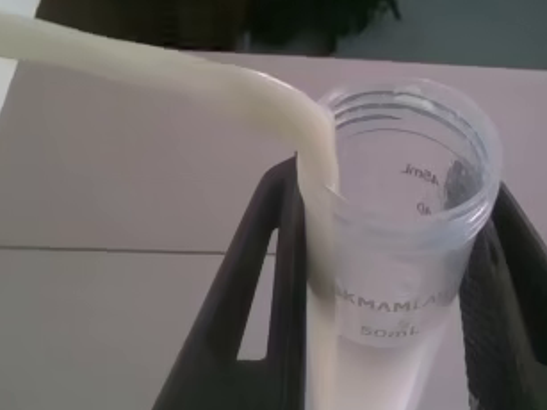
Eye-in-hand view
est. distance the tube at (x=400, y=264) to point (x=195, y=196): 3.4 feet.
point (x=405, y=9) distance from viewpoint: 13.5 feet.
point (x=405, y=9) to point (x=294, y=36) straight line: 3.0 feet.
